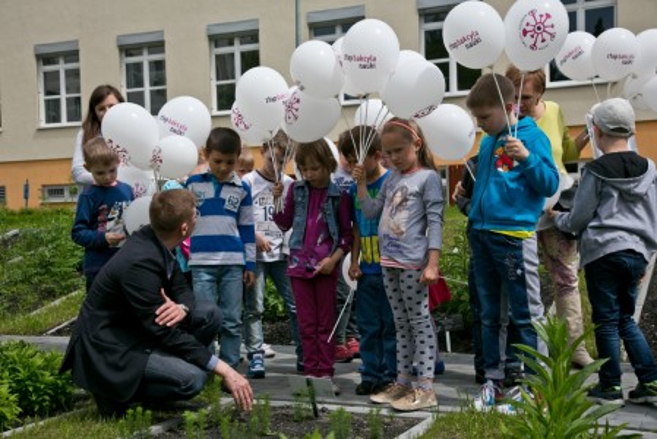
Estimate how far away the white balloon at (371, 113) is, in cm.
575.0
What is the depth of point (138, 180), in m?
5.74
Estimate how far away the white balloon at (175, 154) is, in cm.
550.0
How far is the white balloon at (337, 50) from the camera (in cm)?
538.7
